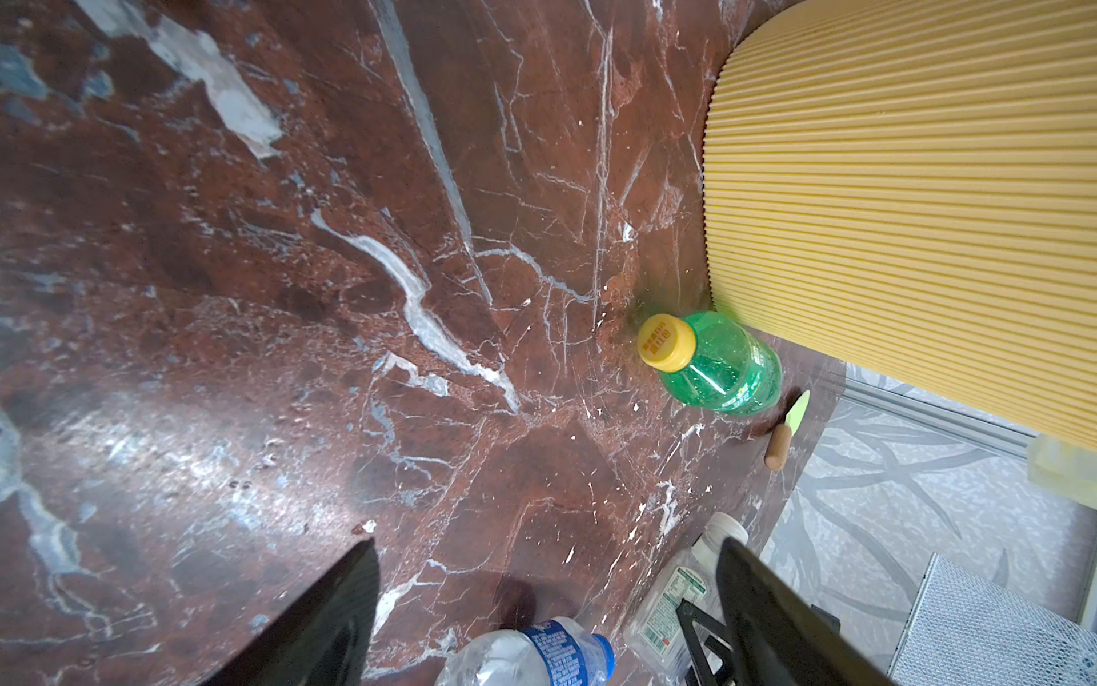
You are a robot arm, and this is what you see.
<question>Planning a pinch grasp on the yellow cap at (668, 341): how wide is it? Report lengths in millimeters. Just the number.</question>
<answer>33</answer>
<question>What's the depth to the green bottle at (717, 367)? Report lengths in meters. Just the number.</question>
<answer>0.235</answer>
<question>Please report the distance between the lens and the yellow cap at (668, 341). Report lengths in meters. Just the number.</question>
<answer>0.219</answer>
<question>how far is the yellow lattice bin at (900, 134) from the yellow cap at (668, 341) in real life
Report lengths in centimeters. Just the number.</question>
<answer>13.6</answer>
